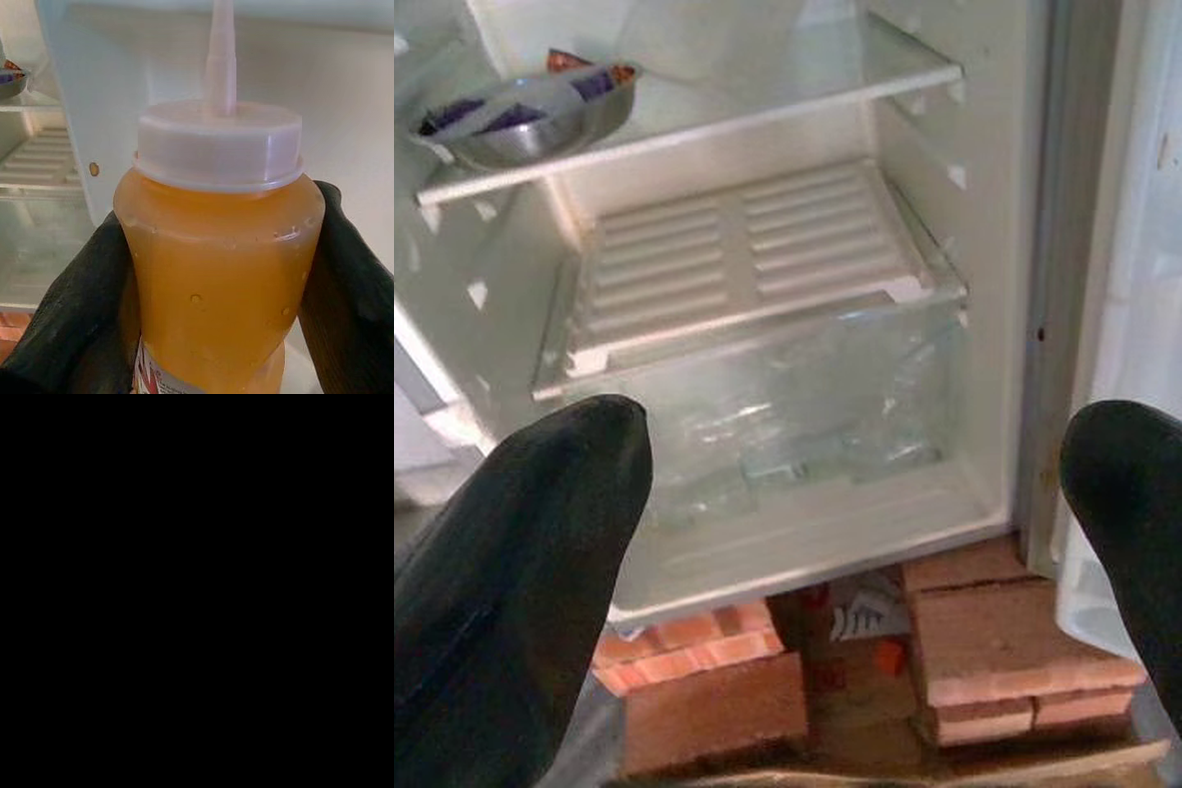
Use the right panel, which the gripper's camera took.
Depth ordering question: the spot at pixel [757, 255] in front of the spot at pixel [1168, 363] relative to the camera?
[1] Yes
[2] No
[2] No

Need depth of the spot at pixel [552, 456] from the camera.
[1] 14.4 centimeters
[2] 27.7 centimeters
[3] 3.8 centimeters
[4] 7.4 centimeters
[4] 7.4 centimeters

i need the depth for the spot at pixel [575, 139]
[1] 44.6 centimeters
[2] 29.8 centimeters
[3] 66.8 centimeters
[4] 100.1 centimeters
[1] 44.6 centimeters

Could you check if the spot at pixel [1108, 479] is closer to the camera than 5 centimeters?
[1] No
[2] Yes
[1] No

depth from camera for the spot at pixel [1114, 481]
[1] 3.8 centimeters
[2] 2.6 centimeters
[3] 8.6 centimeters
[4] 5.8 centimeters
[3] 8.6 centimeters

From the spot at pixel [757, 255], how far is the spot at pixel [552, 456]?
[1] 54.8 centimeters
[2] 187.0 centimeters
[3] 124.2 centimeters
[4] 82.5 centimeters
[1] 54.8 centimeters

